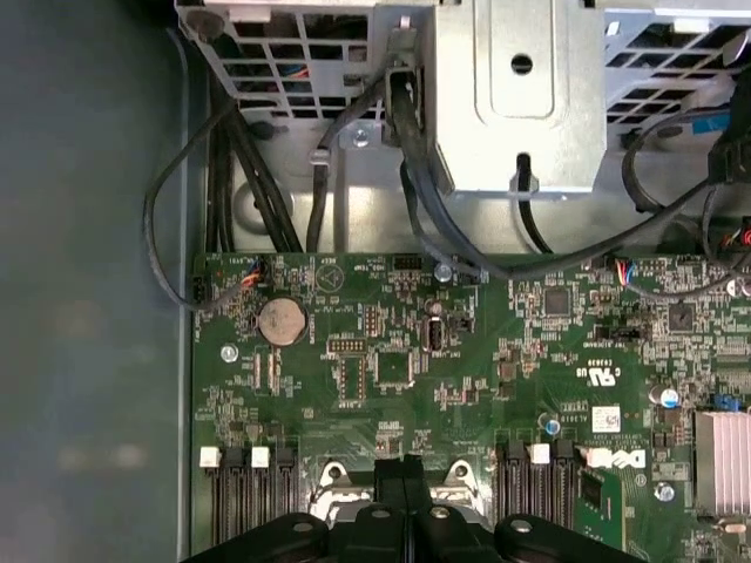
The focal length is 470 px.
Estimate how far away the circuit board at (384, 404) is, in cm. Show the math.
True size ~ 22.7 cm
Opposite edges: (194, 401), (699, 411)
Size in pixels = sqrt((699 - 194)**2 + (411 - 401)**2) = 505 px
Depth = focal length * true size / size in pixels = 470 * 22.7 / 505 = 21.1 cm
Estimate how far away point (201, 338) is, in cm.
20.4
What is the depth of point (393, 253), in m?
0.21
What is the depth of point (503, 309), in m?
0.21
